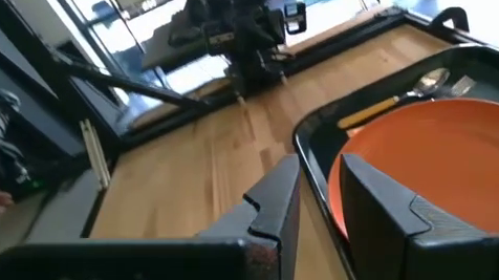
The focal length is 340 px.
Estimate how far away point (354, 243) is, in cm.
8.8
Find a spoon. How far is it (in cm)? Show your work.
Location: (436, 77)
Opposite edges: (343, 129), (449, 73)
Apparent size = √((449 - 343)² + (129 - 73)²) = 120 px
True size ≈ 18.9 cm
Depth = focal length × true size / apparent size = 340 × 18.9 / 120 = 53.5 cm
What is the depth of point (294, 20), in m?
0.598
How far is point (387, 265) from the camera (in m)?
0.068
